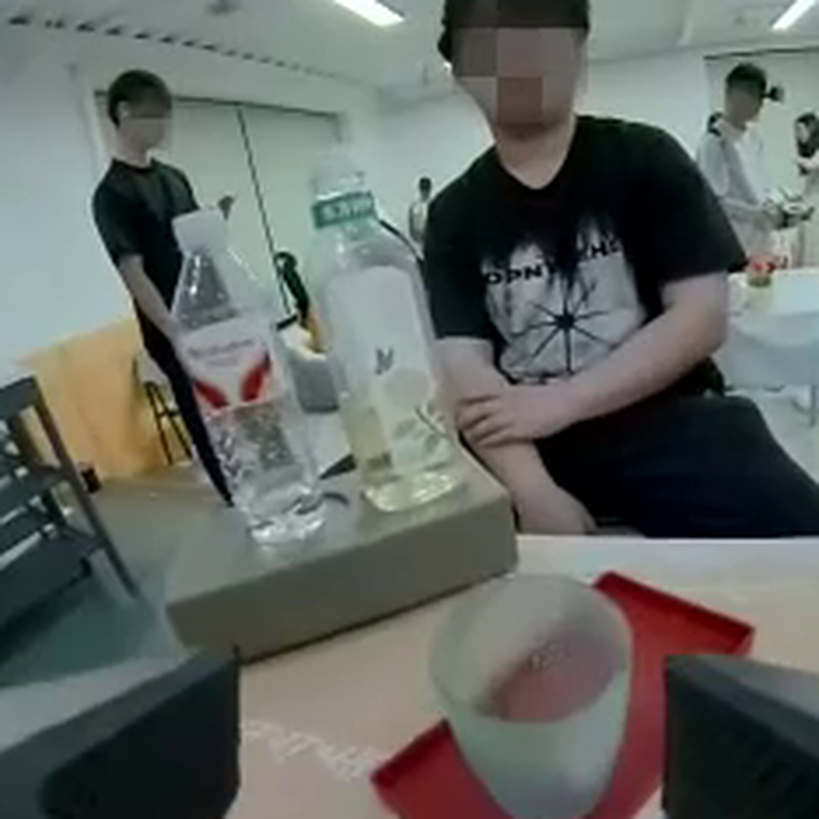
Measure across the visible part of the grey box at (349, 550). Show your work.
True size ≈ 23.3 cm
Edges: (164, 604), (507, 506)
Size in pixels = sqrt((507 - 164)^2 + (604 - 506)^2) = 357 px
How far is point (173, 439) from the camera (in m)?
2.992
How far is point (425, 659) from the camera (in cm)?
30.8
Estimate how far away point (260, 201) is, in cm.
415.6
